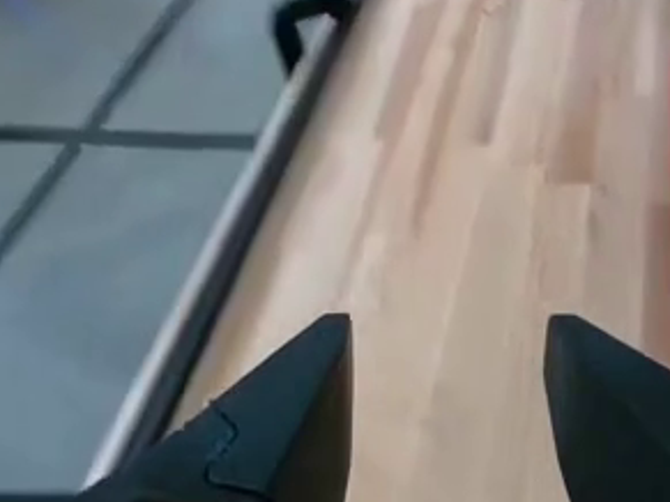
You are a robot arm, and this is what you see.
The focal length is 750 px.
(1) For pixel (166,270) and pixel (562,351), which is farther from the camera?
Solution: pixel (166,270)
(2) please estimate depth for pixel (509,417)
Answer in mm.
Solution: 491
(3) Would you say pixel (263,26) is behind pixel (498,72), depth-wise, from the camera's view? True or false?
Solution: true
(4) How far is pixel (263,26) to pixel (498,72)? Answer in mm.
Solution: 1977
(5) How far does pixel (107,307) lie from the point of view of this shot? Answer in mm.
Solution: 1878
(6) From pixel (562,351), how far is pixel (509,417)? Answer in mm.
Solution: 416
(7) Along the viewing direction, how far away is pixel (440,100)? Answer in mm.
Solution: 721
